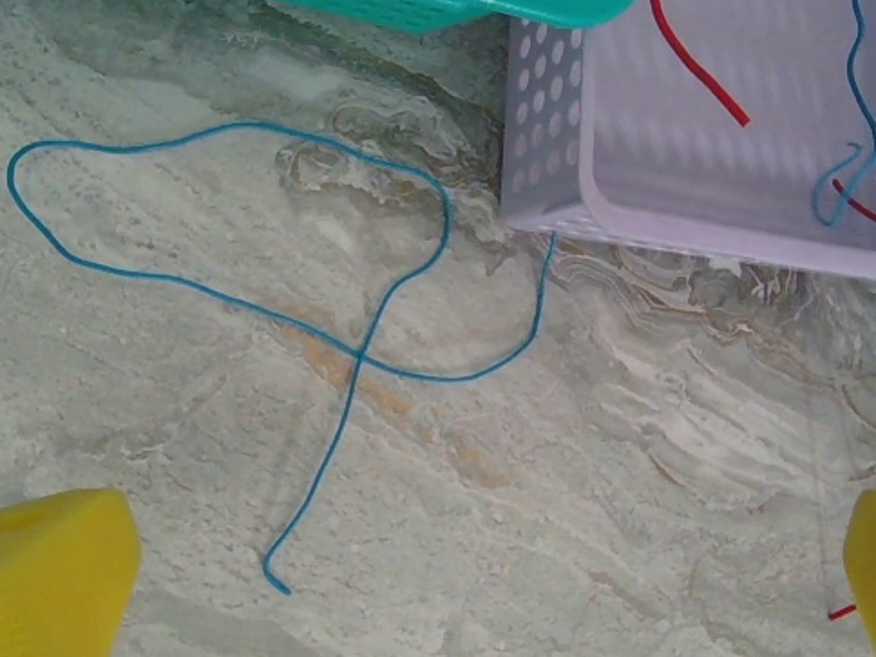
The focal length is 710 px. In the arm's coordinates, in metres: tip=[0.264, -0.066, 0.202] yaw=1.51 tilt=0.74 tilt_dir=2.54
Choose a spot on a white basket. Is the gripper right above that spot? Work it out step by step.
White basket: pixel (625, 154)
Going straight down, the gripper lands at: (274, 436)
Gap right in the picture ≈ 0.158 m
Gap up in the picture ≈ 0.127 m
Picture right, in the arm's axes = (cos(yaw), sin(yaw)) = (cos(1.51), sin(1.51)) = (0.061, 0.998)
Picture up, in the arm's axes = (-sin(yaw), cos(yaw)) = (-0.998, 0.061)
Move = gap right * picture right + gap up * picture up = 0.158 * (0.061, 0.998) + 0.127 * (-0.998, 0.061) = (-0.117, 0.165) m
New position = tip + move = (0.264, -0.066) + (-0.117, 0.165) = (0.147, 0.099) m
Length of the move = sqrt((-0.117)^2 + 0.165^2) = 0.202 m
Lined up (within 0.02 m)? 0.202 >= 0.02, so no
